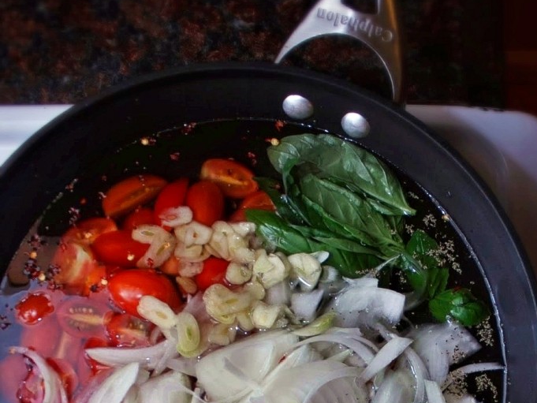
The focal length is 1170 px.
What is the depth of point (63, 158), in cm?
60.0
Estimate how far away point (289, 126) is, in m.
0.62
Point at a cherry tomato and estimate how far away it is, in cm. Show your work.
Location: (141, 287)
Opposite edges: (108, 287), (177, 291)
Apparent span = sqrt((177 - 108)^2 + (291 - 287)^2) = 69 px
Physical span: about 3.6 cm
Depth = focal length * physical span / apparent span = 1170 * 3.6 / 69 = 61.0 cm
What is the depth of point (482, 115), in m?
0.62
